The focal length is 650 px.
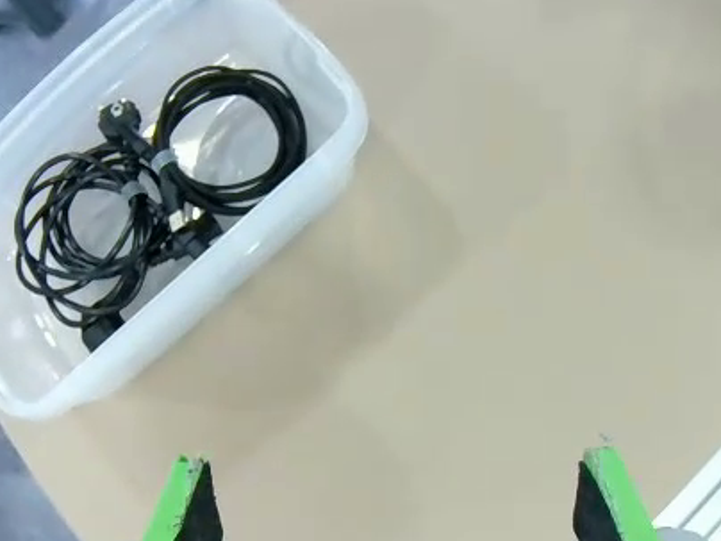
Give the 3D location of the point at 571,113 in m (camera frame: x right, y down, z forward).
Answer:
(0.174, -0.132, 0.508)

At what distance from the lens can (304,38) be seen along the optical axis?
0.42 metres

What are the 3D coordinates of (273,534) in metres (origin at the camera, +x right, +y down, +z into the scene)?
(-0.068, 0.201, 0.464)

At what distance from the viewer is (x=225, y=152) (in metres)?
0.53

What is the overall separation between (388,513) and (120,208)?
333mm

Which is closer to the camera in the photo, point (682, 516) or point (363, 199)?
point (363, 199)

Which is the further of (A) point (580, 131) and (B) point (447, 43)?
(B) point (447, 43)

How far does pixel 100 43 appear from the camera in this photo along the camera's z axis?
454mm

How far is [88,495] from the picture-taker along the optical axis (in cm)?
48.9

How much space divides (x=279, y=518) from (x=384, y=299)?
7.39 inches

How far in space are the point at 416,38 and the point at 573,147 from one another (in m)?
0.17

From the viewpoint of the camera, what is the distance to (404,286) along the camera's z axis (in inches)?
19.45

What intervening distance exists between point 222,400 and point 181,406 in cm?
3.6

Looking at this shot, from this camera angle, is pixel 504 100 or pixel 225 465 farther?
pixel 504 100

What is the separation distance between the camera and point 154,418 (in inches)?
19.55

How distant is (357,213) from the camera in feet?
1.68

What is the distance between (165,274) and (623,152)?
38.8cm

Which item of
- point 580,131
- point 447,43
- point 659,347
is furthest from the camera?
point 447,43

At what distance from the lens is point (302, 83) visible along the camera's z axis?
1.615 feet

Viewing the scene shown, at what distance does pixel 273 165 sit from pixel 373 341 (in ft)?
0.51

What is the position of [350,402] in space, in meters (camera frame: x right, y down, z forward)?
(-0.008, 0.099, 0.480)

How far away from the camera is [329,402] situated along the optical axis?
1.580ft

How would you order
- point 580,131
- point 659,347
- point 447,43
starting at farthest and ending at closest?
point 447,43 > point 580,131 > point 659,347
